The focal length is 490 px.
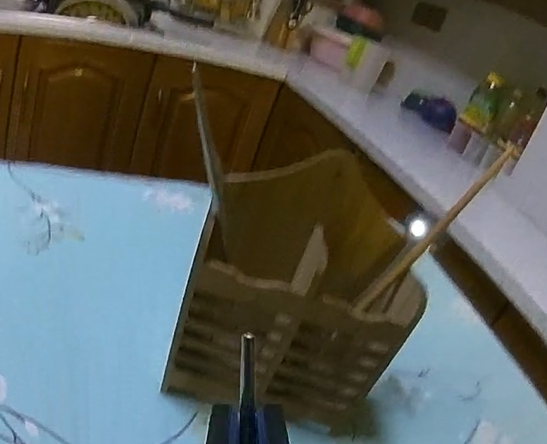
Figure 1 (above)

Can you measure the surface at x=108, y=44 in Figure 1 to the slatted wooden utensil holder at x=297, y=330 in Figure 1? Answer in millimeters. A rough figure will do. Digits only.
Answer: 1065
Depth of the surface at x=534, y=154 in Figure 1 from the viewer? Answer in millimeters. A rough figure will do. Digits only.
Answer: 968
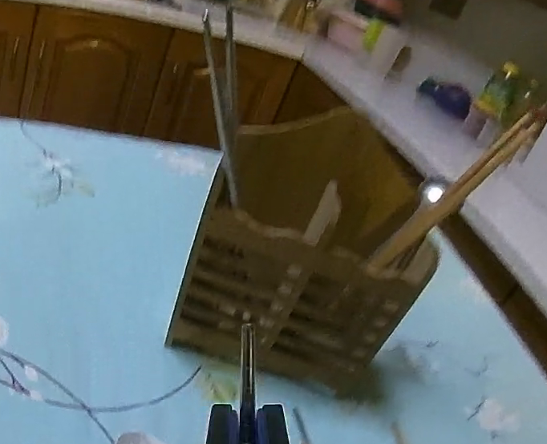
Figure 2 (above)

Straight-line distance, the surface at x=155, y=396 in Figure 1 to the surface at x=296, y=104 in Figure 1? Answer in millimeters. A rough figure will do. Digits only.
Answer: 1042
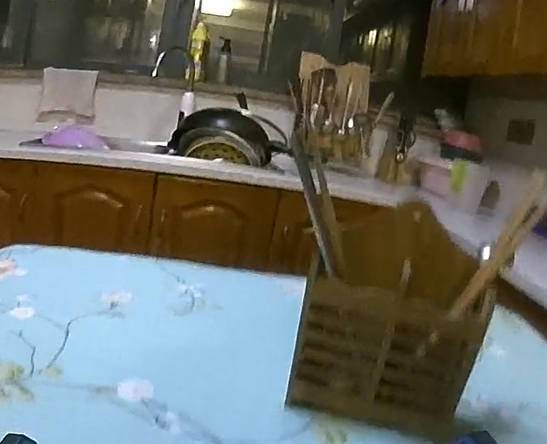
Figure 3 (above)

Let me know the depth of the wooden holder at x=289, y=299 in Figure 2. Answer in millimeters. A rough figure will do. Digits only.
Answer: 311
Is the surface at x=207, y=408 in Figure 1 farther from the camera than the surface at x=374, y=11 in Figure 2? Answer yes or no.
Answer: No
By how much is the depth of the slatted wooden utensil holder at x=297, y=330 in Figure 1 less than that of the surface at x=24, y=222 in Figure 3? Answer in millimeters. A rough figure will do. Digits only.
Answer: 1026
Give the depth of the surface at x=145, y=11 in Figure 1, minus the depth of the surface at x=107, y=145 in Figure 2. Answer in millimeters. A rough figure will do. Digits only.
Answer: 707
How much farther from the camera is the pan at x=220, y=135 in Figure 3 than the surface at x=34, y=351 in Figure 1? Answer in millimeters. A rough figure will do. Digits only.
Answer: 1139
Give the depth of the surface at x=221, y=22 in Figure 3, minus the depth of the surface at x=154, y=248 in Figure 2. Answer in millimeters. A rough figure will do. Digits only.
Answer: 1521
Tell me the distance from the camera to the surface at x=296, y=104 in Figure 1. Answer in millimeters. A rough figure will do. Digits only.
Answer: 1266
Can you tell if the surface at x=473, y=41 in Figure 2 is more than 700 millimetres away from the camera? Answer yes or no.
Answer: Yes
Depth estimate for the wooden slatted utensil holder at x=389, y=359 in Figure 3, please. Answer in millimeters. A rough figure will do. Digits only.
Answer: 369
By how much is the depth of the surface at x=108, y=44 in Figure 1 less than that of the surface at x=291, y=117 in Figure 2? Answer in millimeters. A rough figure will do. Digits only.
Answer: 206
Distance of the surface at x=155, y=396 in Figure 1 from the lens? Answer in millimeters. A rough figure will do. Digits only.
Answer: 327
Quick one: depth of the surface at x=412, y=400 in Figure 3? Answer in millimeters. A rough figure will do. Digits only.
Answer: 370
